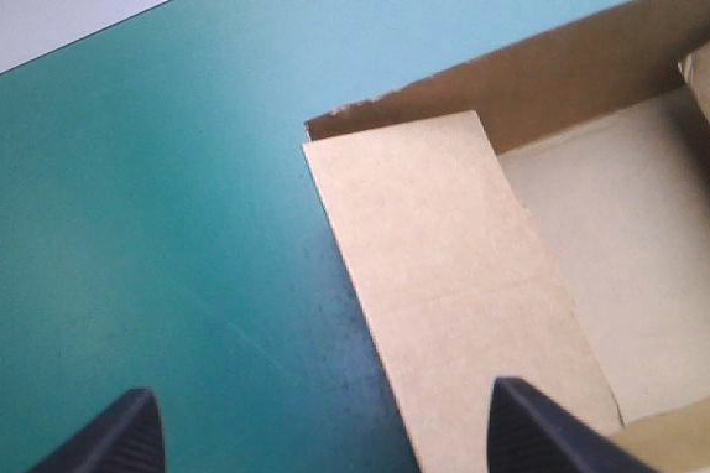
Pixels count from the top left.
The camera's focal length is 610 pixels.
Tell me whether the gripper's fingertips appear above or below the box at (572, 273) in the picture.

Below

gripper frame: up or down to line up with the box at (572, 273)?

Down

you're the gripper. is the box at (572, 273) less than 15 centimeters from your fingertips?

No

